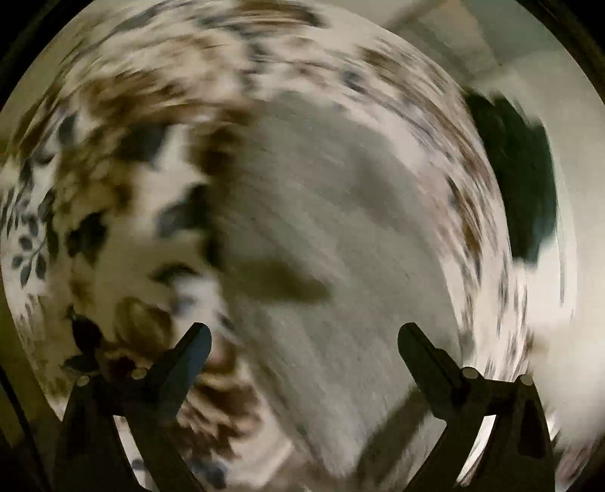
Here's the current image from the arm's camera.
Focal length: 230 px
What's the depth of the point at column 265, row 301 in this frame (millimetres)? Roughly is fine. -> 150
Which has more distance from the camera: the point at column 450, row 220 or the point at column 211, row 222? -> point at column 450, row 220
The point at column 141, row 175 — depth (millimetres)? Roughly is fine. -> 123
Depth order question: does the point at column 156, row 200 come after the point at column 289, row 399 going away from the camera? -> No
